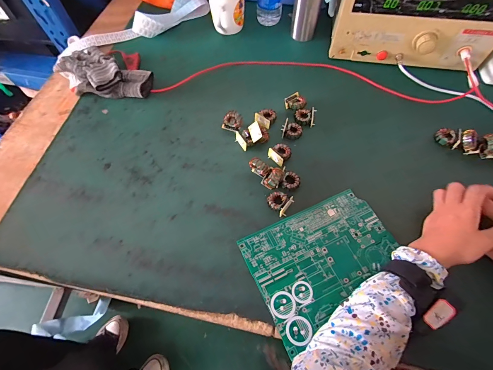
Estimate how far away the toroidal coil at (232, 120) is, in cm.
50.7
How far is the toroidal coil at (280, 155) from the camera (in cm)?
48.2
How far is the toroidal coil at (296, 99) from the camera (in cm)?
53.2
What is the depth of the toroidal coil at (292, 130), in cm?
50.4
